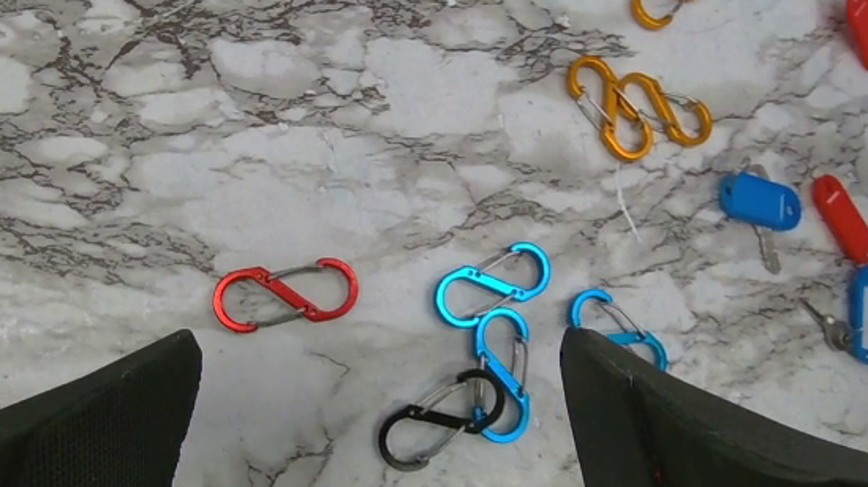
Query: Which lies at a greater distance from the gripper's fingertips, the red clip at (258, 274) or the red-tagged key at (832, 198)?
Result: The red-tagged key.
Query: To place the red clip at the blue tag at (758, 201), which direction across the image would it travel, left or right?
Result: Right.
